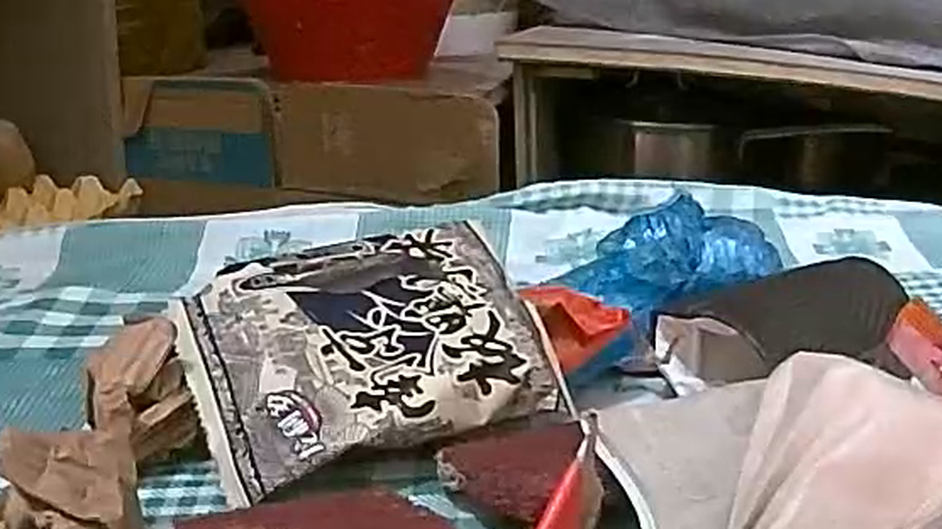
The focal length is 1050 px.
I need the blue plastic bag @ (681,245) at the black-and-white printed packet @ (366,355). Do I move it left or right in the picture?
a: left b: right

a

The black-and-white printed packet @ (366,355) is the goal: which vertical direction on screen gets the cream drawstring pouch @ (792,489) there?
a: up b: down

a

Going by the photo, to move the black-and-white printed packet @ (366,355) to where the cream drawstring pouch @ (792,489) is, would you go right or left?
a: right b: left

a

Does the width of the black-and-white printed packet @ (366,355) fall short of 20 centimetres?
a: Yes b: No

a

